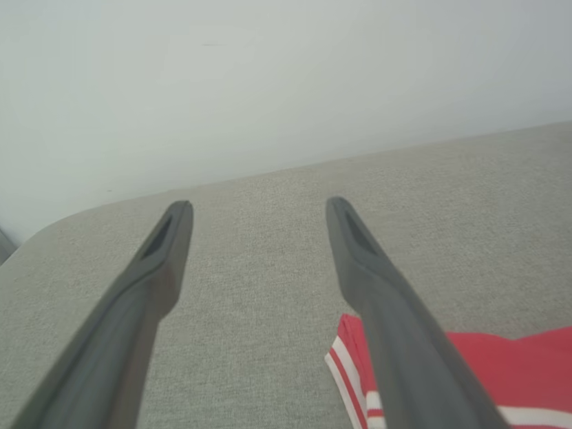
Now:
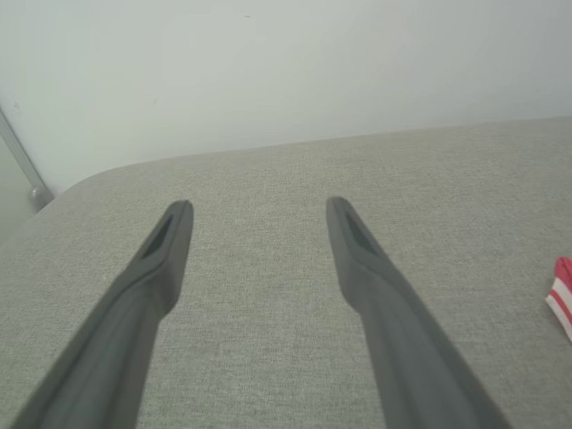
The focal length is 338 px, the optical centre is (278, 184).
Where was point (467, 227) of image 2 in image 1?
[448, 268]
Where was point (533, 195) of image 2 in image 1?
[507, 225]
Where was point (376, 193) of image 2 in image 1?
hidden
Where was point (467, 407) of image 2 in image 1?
on the gripper
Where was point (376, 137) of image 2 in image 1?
[347, 164]
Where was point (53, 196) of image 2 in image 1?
[15, 244]
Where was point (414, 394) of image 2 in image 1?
on the gripper
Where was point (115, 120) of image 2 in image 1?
[73, 158]
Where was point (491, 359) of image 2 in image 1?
hidden
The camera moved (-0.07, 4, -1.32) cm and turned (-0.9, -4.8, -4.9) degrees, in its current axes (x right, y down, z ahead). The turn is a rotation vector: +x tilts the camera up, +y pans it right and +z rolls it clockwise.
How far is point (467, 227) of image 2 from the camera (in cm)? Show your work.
Same point in image 1: (448, 268)
Lens distortion: small
With the camera's turn undone = (448, 268) rotated by (0.9, 4.8, 4.9) degrees = (476, 282)
Disparity in y = 282 - 227 = 55 px
Pixels from centre = 282 - 184 = 98 px
Depth = (focal length * move down - pixels from centre * move ahead) / disparity = (338 * 4 - 98 * (-1.32)) / 55 = (1352 - (-129.36)) / 55 = 1481.36 / 55 = 26.9 cm
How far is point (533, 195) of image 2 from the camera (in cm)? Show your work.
Same point in image 1: (507, 225)
Lens distortion: small
With the camera's turn undone = (507, 225) rotated by (0.9, 4.8, 4.9) degrees = (546, 244)
Disparity in y = 244 - 195 = 49 px
Pixels from centre = 244 - 184 = 60 px
Depth = (focal length * move down - pixels from centre * move ahead) / disparity = (338 * 4 - 60 * (-1.32)) / 49 = (1352 - (-79.2)) / 49 = 1431.2 / 49 = 29.2 cm
